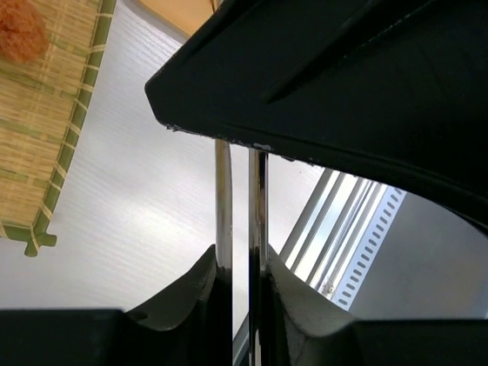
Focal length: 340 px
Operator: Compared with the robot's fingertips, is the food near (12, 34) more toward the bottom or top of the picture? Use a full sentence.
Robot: The food near (12, 34) is nearer the top of the picture than the robot's fingertips.
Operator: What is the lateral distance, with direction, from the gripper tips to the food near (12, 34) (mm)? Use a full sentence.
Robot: The lateral move that lines the hand up with the food near (12, 34) is 141 millimetres to the left.
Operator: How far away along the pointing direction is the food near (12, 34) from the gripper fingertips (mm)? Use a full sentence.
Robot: Projected onto the approach axis, the distance from the fingertips to the food near (12, 34) comes to 132 millimetres.
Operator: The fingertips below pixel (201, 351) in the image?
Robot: No.
